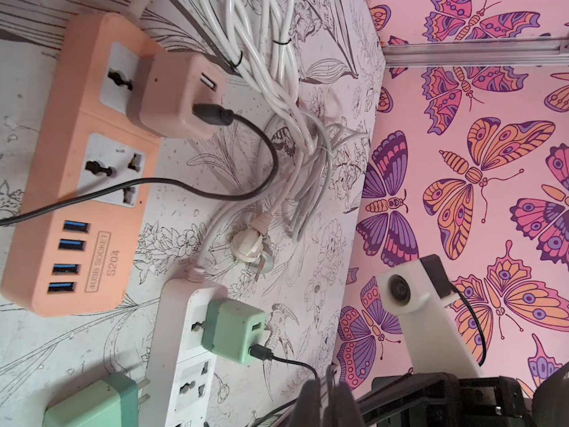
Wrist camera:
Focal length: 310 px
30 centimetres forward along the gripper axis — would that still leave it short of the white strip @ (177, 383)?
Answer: No.
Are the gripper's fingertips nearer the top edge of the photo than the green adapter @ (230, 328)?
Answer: No.
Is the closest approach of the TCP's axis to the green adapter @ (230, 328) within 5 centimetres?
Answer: No.
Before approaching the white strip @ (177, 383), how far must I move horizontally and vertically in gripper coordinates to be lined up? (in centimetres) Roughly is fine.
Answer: Left by 12 centimetres; down by 13 centimetres.
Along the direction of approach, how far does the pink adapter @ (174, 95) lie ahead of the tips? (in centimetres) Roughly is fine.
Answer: 12 centimetres.
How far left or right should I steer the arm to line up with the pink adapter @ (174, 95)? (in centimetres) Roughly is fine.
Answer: Left by 8 centimetres.
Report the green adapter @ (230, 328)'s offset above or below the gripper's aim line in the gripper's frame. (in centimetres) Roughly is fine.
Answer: Down by 10 centimetres.
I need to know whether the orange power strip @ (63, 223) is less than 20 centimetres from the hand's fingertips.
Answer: Yes.
